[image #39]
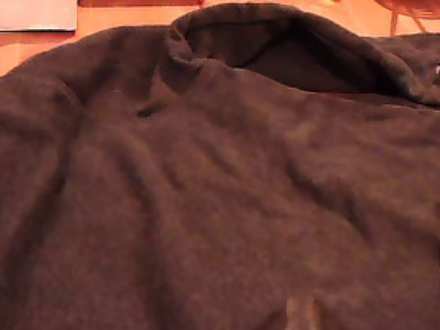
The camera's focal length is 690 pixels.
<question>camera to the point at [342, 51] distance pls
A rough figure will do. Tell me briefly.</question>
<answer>Roughly 47 centimetres from the viewpoint.</answer>
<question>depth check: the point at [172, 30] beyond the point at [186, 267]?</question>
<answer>yes</answer>
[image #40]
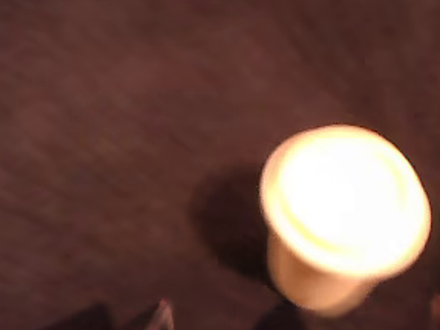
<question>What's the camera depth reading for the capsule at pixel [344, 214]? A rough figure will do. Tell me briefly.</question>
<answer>Looks like 15 centimetres.</answer>
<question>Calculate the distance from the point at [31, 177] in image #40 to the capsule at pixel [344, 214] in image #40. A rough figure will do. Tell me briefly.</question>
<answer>That's roughly 9 centimetres.</answer>
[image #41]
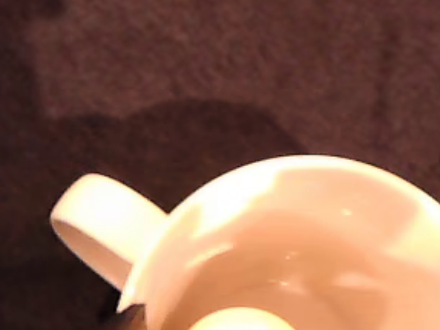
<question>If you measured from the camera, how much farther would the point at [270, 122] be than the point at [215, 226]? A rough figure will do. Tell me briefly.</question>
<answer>My estimate is 8 centimetres.</answer>
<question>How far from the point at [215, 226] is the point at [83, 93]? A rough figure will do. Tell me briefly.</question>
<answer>Looks like 10 centimetres.</answer>
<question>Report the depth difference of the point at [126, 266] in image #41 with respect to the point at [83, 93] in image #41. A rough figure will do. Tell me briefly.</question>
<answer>Approximately -7 centimetres.</answer>
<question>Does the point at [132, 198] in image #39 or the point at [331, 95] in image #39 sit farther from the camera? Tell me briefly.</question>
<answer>It would be the point at [331, 95] in image #39.</answer>
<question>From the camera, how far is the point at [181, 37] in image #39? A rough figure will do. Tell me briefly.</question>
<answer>45 centimetres or so.</answer>
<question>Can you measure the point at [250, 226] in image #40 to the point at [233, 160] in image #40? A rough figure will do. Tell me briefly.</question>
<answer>Straight line: 2 centimetres.</answer>
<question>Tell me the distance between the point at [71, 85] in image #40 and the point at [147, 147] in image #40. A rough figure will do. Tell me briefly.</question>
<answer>They're about 3 centimetres apart.</answer>
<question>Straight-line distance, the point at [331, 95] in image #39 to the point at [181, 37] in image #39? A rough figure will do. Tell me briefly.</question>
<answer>Roughly 11 centimetres in a straight line.</answer>
